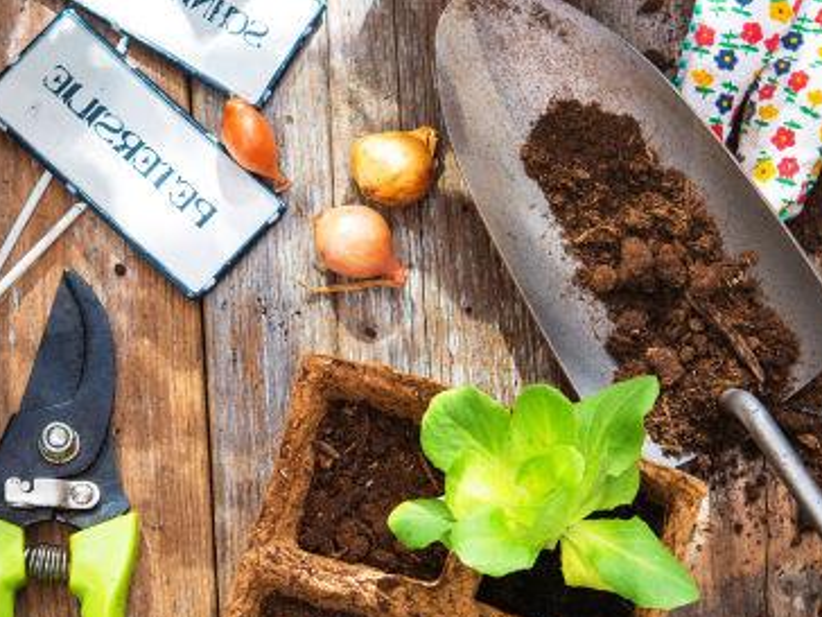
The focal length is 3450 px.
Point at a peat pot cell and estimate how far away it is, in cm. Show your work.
Pixel: (567, 600)
Edge pixels: (482, 604), (660, 532)
Size in the image = √((660 − 482)² + (604 − 532)²) = 192 px
Real size ≈ 6.3 cm
Depth = focal length × real size ÷ size in the image = 3450 × 6.3 ÷ 192 = 113.2 cm
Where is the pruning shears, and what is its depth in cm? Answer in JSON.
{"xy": [89, 563], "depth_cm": 115.7}
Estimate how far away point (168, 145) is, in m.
1.192
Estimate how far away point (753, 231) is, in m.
1.164
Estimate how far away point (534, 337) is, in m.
1.191
